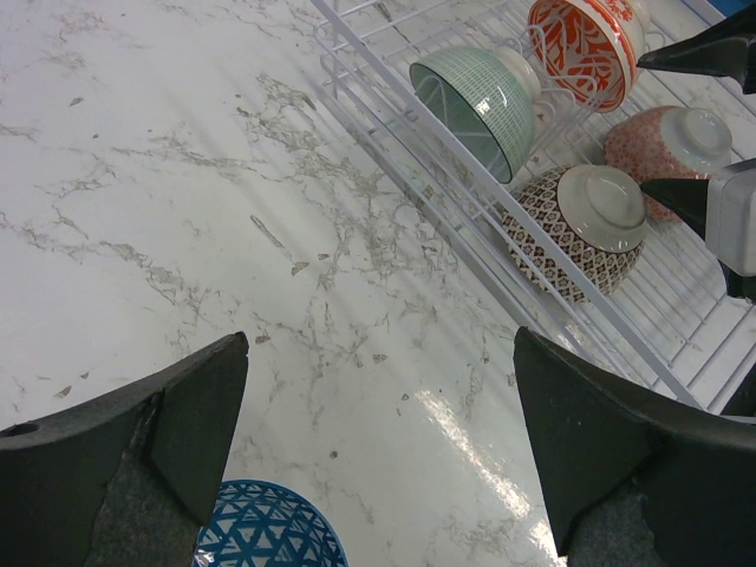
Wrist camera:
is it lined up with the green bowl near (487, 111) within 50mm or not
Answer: no
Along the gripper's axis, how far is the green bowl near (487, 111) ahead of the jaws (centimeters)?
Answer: ~19.1cm
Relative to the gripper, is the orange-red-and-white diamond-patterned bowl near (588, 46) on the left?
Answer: no
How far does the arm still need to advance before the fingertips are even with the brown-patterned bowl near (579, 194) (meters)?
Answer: ~0.175m
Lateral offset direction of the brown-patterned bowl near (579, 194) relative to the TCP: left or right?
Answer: right
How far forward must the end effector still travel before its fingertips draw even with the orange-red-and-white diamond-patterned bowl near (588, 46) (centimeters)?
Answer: ~35.8cm
